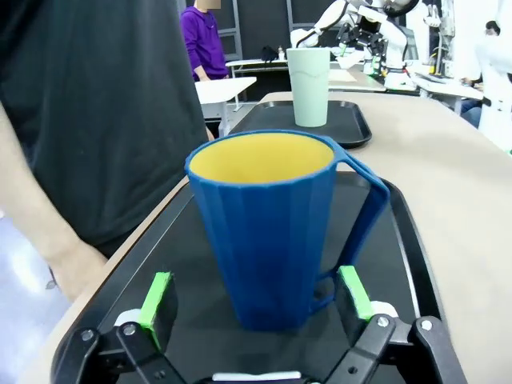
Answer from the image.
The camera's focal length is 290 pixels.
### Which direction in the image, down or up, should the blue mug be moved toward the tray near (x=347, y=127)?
up

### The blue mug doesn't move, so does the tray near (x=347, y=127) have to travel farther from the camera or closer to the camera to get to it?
closer

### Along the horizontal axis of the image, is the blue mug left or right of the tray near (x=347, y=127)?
left

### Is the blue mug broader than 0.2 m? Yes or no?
no

